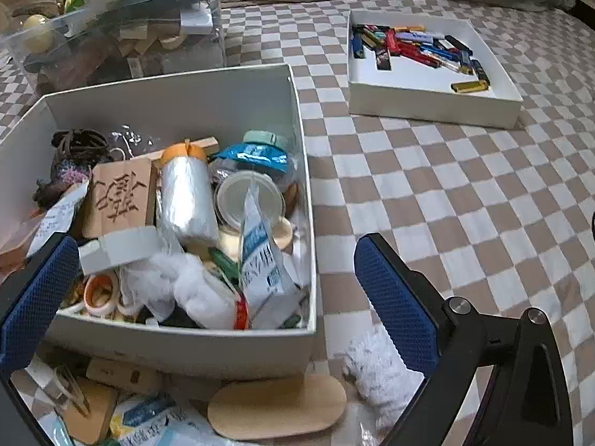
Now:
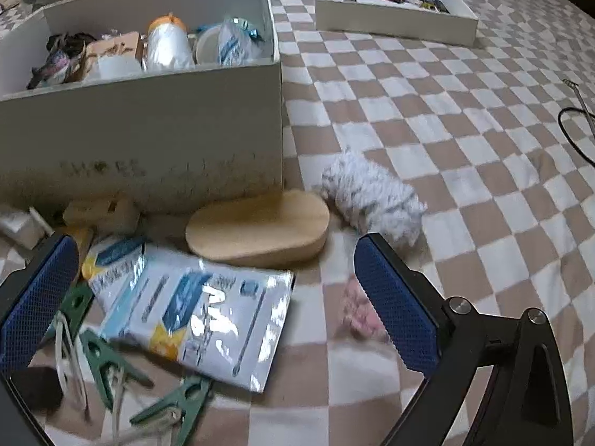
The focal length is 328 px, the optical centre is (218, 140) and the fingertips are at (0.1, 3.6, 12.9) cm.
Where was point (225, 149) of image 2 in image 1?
[248, 363]
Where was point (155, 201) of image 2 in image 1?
[178, 373]
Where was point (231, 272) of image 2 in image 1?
out of view
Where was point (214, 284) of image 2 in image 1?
out of view
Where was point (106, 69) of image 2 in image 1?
[116, 248]
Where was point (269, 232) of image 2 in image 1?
[288, 419]
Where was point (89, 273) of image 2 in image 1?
[117, 431]
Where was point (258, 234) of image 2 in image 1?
[278, 420]
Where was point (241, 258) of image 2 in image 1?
[260, 439]
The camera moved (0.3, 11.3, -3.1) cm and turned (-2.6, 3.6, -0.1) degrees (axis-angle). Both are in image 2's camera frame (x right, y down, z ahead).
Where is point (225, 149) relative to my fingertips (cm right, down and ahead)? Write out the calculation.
Match in image 1: (248, 363)
Lens distortion: too large to triangulate
Depth by eye ≈ 19.0 cm
Right of the camera = (x - centre x) * depth / focal length = (225 - 218) * 19.0 / 328 = 0.4 cm
Down from the camera = (y - centre y) * depth / focal length = (149 - 140) * 19.0 / 328 = 0.5 cm
From the fingertips = (right, down, depth) - fingertips = (0.4, 0.5, 19.0) - (0.1, 3.6, 12.9) = (0.3, -3.1, 6.1) cm
Is that point where the fingertips would close? no
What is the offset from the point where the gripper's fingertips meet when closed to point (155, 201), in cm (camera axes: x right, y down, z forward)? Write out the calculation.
Match in image 1: (178, 373)
Lens distortion: too large to triangulate
Depth by eye ≈ 22.4 cm
Right of the camera = (x - centre x) * depth / focal length = (155 - 218) * 22.4 / 328 = -4.3 cm
Down from the camera = (y - centre y) * depth / focal length = (201 - 140) * 22.4 / 328 = 4.2 cm
From the fingertips = (right, down, depth) - fingertips = (-4.3, 4.2, 22.4) - (0.1, 3.6, 12.9) = (-4.4, 0.6, 9.5) cm
Is that point where the fingertips would close? no
